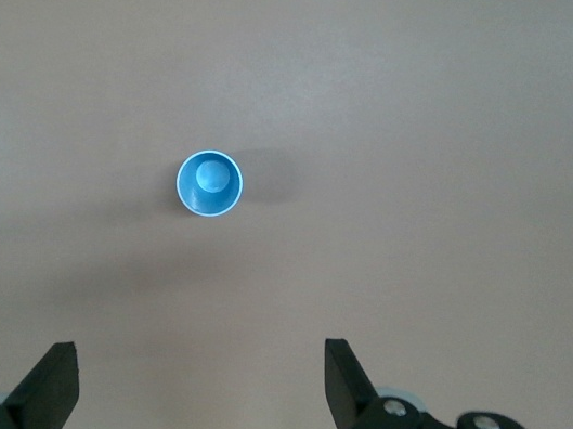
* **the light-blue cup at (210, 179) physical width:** 86 millimetres.
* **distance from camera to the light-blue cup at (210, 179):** 594 millimetres.
